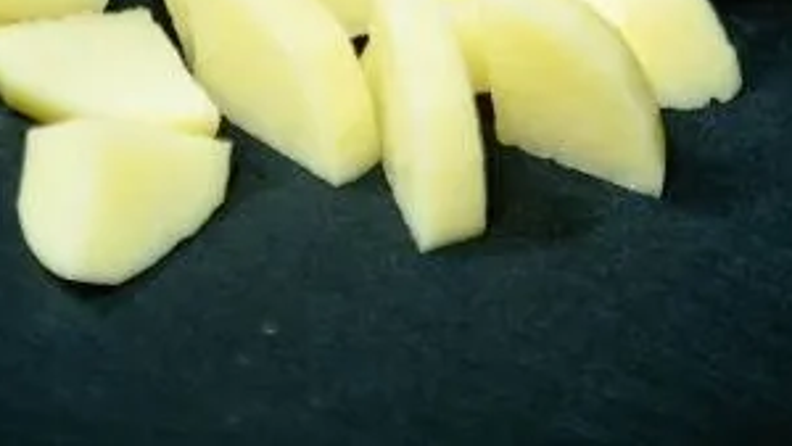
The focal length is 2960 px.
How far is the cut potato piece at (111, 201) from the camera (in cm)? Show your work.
Edges: (16, 199), (225, 199)
True size ≈ 3.9 cm
Size in the image = 225 - 16 = 209 px
Distance from the camera = focal length × true size / size in the image = 2960 × 3.9 / 209 = 55.2 cm
